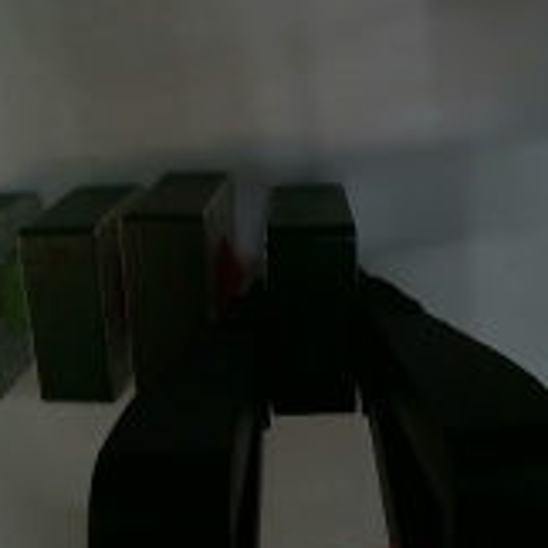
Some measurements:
### Along the viewing direction, how far away is the end block at (312, 238) in centimetres?
Roughly 11 cm from the viewpoint.

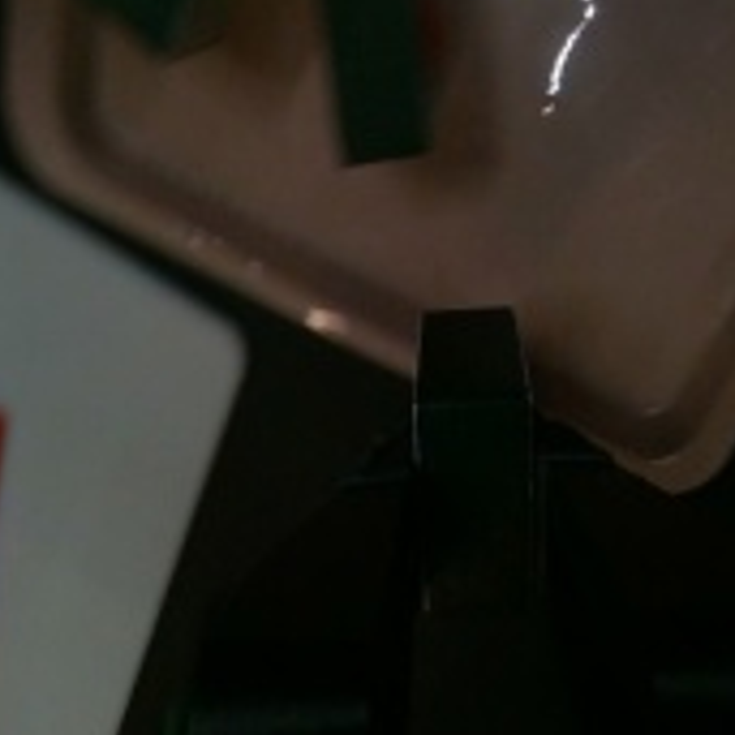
### Along the viewing direction, how far away is point (165, 101) in centimetres?
Roughly 18 cm from the viewpoint.

